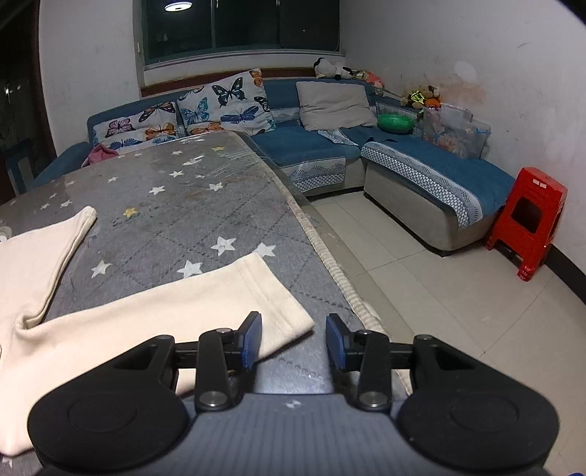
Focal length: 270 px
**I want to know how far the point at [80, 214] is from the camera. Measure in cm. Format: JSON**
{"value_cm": 27.1}

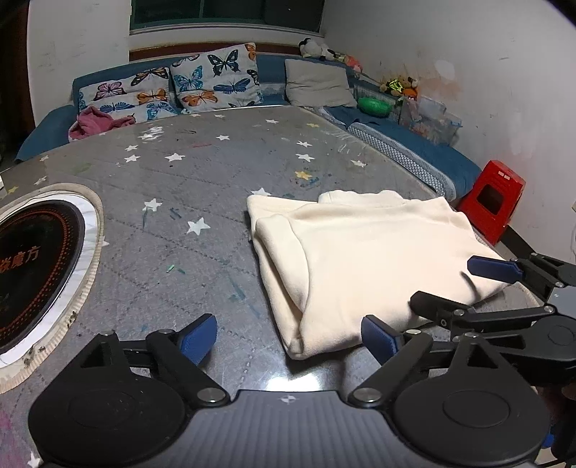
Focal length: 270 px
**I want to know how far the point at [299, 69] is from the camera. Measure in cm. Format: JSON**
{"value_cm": 173.6}

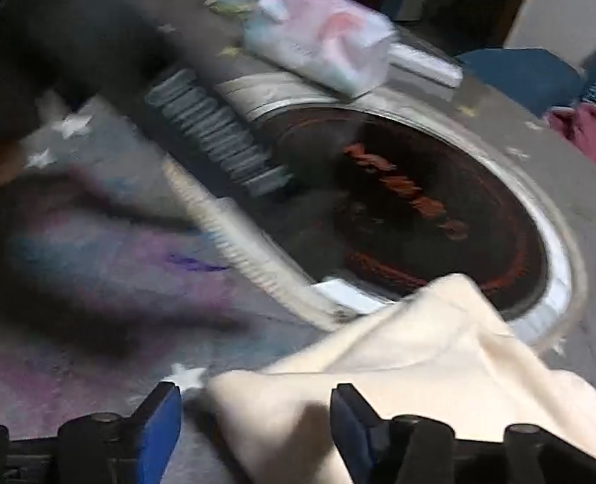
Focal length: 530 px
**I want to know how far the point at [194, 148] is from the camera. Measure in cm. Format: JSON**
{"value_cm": 12.1}

